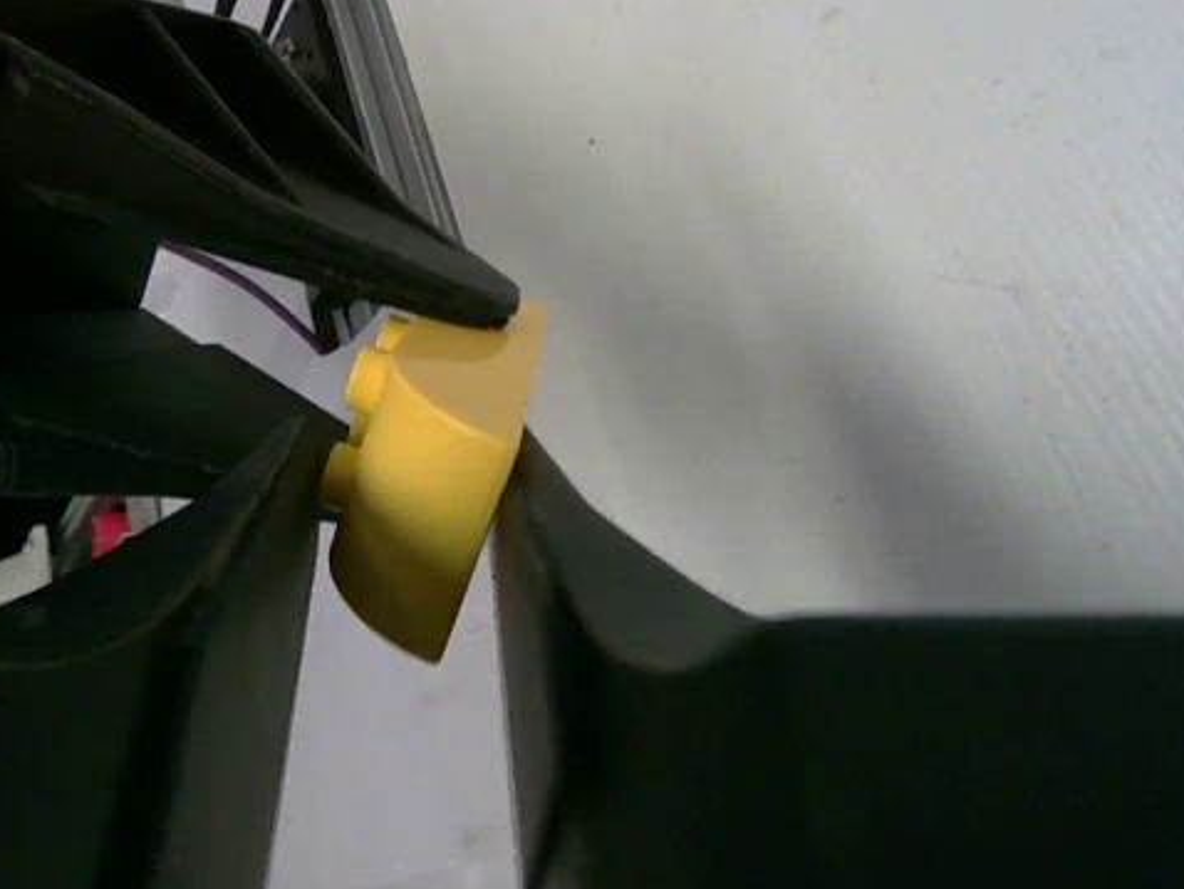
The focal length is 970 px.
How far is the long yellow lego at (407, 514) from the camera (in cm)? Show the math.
Physical size ≈ 4.5 cm
Endpoints: (376, 630), (457, 327)
Apparent size = √((457 - 376)² + (630 - 327)²) = 314 px
Depth = focal length × physical size / apparent size = 970 × 4.5 / 314 = 13.9 cm
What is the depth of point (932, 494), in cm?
26.1
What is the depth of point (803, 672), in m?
0.032
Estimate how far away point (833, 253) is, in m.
0.287
